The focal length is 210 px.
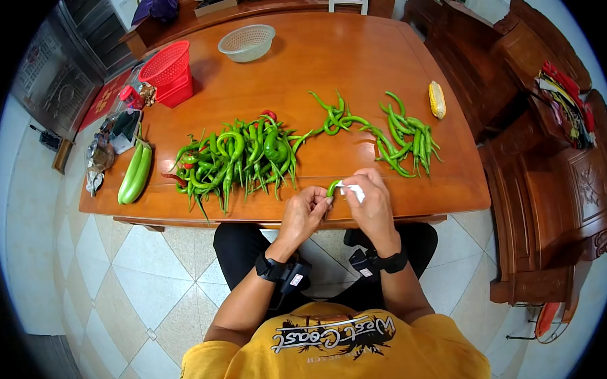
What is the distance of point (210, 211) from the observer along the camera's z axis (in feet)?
1.320

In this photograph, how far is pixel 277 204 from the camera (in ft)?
1.301

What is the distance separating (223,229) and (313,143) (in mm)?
325

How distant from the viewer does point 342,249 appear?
881 millimetres

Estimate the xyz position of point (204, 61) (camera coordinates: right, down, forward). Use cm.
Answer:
(-35.8, -45.8, 57.8)

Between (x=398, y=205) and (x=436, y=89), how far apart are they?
375 millimetres

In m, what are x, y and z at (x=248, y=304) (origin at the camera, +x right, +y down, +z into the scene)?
(-0.092, 0.191, 0.296)

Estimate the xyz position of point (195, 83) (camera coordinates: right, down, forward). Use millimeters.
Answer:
(-346, -337, 531)

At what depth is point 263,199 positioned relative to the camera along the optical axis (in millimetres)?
404

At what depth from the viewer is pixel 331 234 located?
921mm

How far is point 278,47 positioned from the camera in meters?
0.562

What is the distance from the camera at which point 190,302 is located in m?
0.819

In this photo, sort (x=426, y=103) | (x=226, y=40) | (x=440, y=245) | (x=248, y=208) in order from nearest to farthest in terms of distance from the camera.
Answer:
(x=248, y=208)
(x=426, y=103)
(x=226, y=40)
(x=440, y=245)

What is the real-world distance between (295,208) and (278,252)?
0.247 feet

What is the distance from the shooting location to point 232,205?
404mm

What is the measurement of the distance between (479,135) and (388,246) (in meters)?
1.289

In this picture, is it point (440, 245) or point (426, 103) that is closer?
point (426, 103)

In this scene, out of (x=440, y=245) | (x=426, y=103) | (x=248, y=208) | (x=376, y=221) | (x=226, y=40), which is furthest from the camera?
(x=440, y=245)

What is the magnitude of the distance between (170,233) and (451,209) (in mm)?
1206

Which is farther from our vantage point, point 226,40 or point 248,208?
point 226,40

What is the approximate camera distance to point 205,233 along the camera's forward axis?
3.073 feet

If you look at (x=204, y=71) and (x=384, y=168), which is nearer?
(x=384, y=168)

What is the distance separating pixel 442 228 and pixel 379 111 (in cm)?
81.8
